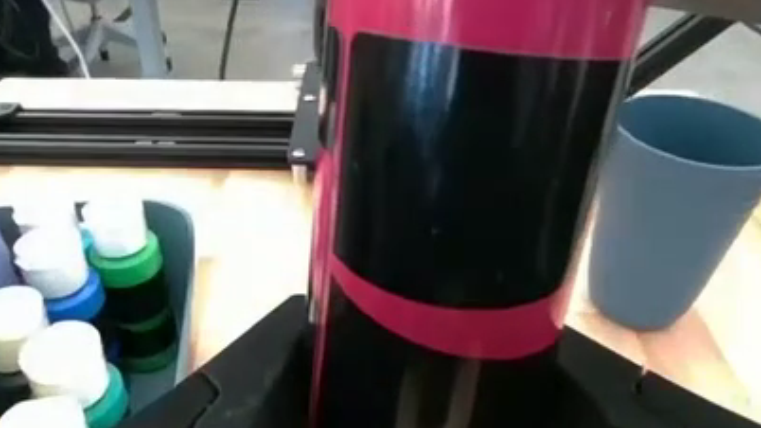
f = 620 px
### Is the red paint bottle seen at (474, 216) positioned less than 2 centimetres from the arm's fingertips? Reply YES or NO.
NO

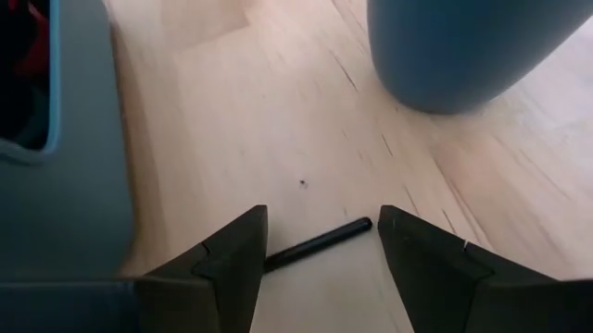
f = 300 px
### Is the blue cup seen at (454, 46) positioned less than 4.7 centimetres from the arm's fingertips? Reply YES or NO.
NO

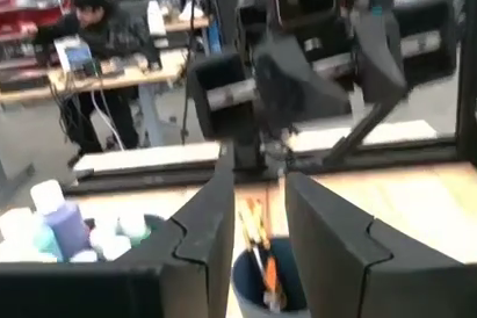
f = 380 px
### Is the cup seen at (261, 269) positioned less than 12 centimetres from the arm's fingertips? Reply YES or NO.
NO

